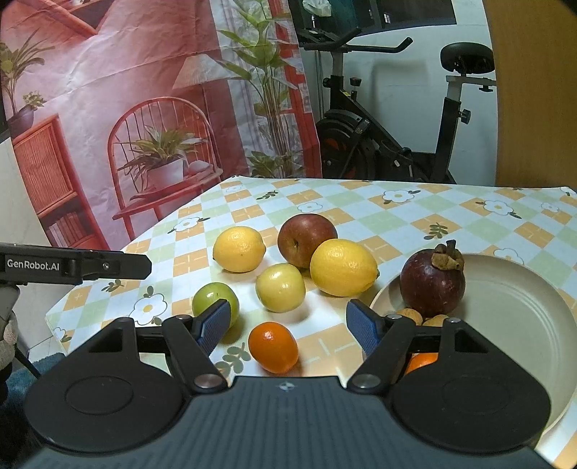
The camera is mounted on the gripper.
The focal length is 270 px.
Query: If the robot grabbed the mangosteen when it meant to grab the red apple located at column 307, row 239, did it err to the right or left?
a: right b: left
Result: a
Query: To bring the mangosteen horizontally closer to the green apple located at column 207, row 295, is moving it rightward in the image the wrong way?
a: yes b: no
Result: a
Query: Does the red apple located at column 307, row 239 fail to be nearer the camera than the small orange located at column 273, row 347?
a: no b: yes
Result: b
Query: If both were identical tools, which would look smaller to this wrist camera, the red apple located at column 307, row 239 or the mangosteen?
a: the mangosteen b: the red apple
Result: b
